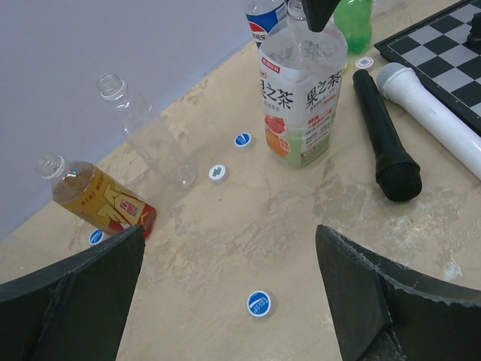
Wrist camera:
### To nest the bottle at [87, 192] onto the black microphone at [398, 177], which horizontal direction must the bottle at [87, 192] move as the camera sees it: right or left?
Right.

### Imagine looking back at the camera from the far side of the scene. Would the white cap at [218, 173] be on your left or right compared to the bottle at [87, 192]?
Left.

### If sunlight bounced off a mirror at the white cap at [218, 173] and landed on the black microphone at [398, 177], which way in the frame would the reflected light travel, left or right?
Right.

